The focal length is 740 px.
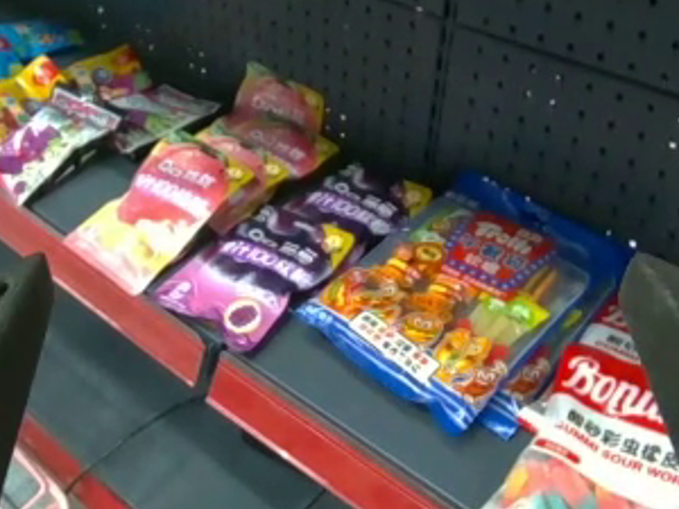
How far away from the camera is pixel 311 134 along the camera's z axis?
0.806m

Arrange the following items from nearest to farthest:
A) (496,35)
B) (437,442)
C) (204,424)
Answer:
(437,442) → (496,35) → (204,424)

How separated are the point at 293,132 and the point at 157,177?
0.165m

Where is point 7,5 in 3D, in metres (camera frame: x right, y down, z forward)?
(-0.477, -0.359, 1.068)

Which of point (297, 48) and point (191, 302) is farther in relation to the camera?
point (297, 48)

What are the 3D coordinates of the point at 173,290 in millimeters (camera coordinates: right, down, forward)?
(-139, 31, 620)

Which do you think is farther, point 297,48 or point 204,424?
point 204,424

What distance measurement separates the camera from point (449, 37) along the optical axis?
0.663m

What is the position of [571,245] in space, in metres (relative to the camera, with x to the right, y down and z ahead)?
(0.192, -0.006, 0.640)

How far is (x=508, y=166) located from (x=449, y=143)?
0.061m

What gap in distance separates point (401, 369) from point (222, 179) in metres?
0.263

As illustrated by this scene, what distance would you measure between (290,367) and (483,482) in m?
0.164

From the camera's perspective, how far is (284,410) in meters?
0.549

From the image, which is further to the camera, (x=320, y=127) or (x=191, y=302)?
(x=320, y=127)

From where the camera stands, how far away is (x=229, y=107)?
890mm

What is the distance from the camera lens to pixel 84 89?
877 mm

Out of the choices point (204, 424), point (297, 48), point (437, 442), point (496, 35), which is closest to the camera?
point (437, 442)

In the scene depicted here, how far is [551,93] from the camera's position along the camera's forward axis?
0.632m

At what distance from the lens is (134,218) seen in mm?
680

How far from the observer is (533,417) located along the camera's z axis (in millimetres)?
535

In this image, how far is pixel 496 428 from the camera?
532 millimetres

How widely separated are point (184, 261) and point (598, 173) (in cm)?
35.8

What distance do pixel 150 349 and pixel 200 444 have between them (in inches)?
15.11
